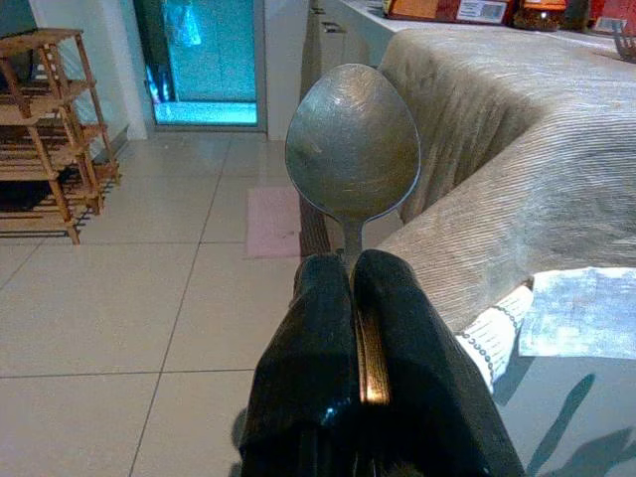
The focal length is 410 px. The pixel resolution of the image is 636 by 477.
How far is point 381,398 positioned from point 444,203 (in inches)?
6.57

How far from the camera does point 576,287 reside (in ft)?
0.765

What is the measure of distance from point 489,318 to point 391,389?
0.156 metres

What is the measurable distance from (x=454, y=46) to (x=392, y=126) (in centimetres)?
31.0

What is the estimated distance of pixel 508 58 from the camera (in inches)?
13.40

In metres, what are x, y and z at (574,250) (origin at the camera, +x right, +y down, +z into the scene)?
(0.139, 0.006, 0.220)

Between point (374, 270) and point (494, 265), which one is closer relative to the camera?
point (374, 270)

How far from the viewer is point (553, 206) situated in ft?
0.636

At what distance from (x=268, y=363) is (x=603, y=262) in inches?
9.31

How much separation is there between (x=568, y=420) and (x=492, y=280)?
30.3cm

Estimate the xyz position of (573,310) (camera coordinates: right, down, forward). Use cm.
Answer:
(14.7, 4.2, 23.5)

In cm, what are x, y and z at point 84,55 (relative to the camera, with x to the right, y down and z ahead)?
(-82.6, -64.3, 139.3)

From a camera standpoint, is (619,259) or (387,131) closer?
(387,131)

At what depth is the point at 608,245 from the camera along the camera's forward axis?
22.4cm

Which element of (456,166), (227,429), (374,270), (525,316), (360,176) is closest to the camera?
(374,270)

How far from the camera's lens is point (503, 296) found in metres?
0.206

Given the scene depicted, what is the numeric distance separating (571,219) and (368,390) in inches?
7.45

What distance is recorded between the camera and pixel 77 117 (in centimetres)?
134.1

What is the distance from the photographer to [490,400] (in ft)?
0.205

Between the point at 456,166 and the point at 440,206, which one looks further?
the point at 456,166

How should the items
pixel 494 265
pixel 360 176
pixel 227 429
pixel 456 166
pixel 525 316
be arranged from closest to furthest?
pixel 360 176
pixel 494 265
pixel 525 316
pixel 456 166
pixel 227 429

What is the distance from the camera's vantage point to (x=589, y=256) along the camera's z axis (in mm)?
226

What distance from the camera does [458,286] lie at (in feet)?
0.615
